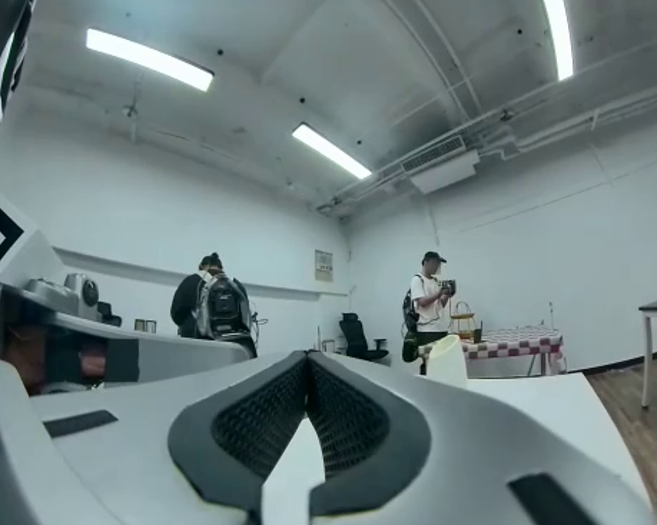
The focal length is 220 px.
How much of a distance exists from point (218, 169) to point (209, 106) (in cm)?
95.3

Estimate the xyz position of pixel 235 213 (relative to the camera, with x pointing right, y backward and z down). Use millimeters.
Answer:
(-1313, -2822, -677)

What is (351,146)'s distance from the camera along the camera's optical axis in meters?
2.912

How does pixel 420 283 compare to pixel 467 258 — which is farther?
pixel 467 258

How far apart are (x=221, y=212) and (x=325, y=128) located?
1818mm

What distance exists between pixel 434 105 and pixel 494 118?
86.1 centimetres

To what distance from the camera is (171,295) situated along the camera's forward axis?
6.907 ft

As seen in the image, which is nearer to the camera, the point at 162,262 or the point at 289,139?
the point at 162,262

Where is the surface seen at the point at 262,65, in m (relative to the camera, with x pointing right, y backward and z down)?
(-0.654, -1.653, -2.053)

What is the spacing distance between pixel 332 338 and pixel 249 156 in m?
3.265

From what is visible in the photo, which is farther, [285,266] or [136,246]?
[285,266]

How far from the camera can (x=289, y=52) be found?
1.526 m

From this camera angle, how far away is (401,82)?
1.952 m

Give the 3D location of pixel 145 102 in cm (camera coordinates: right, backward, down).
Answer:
(-210.3, -158.1, -182.6)

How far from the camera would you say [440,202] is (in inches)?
125.83

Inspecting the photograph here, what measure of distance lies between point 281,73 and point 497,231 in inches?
131.47

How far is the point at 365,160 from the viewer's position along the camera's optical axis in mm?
3218

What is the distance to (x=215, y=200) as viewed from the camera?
8.662 feet

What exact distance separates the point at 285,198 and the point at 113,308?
9.491 feet

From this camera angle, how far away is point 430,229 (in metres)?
3.292

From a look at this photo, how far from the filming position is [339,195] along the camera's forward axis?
3.703 m
